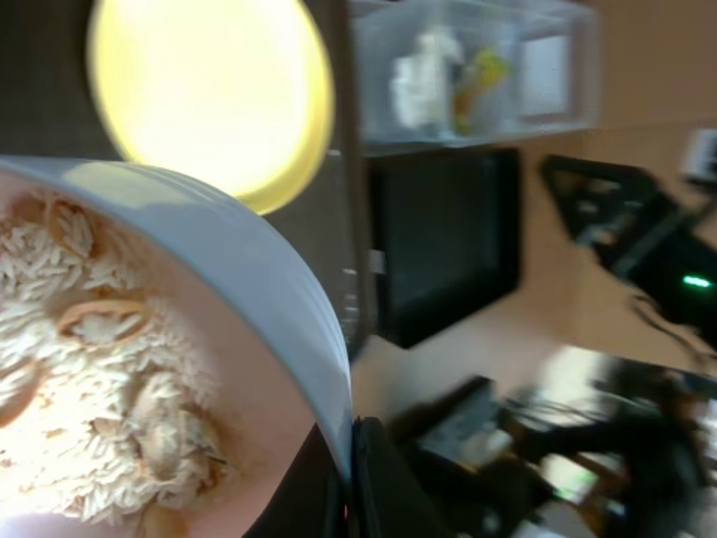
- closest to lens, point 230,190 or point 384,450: Point 384,450
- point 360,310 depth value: 48 cm
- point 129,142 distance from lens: 30 cm
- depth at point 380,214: 45 cm
